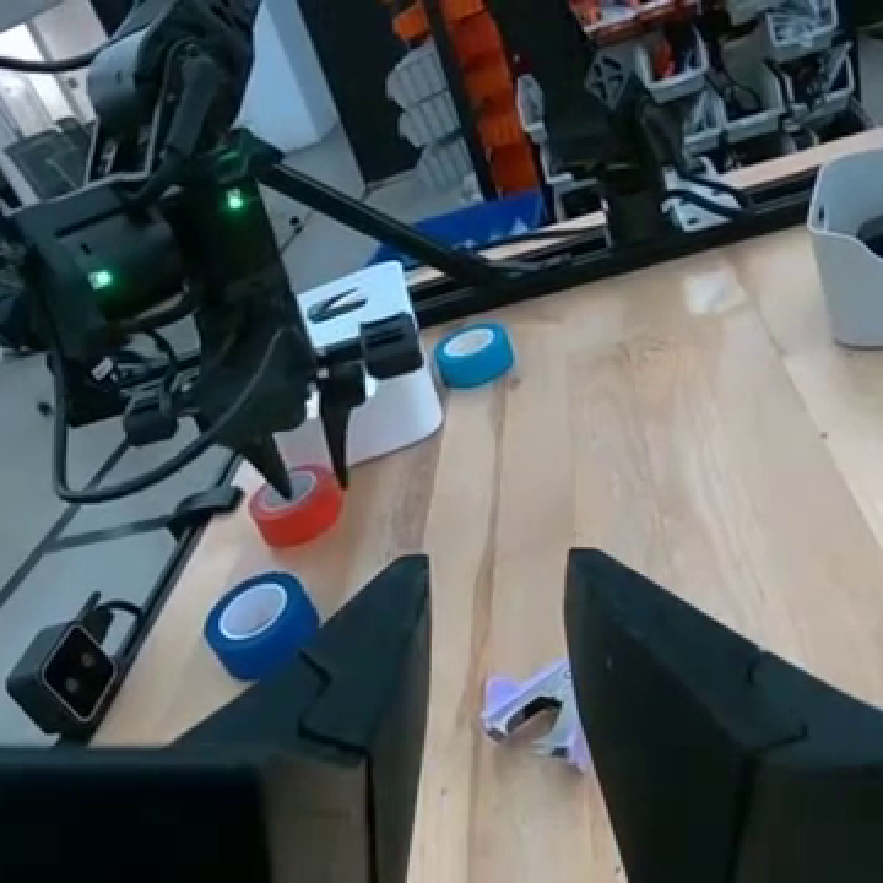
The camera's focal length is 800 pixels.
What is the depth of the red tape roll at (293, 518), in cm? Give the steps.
True size: about 5.9 cm
Edge pixels: (260, 528), (337, 484)
Apparent size = sqrt((337 - 260)^2 + (528 - 484)^2) = 89 px
Distance = focal length * true size / apparent size = 800 * 5.9 / 89 = 53.0 cm
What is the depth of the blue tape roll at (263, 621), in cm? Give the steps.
True size: about 5.8 cm
Edge pixels: (219, 656), (305, 591)
Apparent size = sqrt((305 - 219)^2 + (656 - 591)^2) = 108 px
Distance = focal length * true size / apparent size = 800 * 5.8 / 108 = 43.0 cm
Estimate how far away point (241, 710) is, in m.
0.063
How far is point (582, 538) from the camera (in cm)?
43.9
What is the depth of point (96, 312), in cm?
38.0
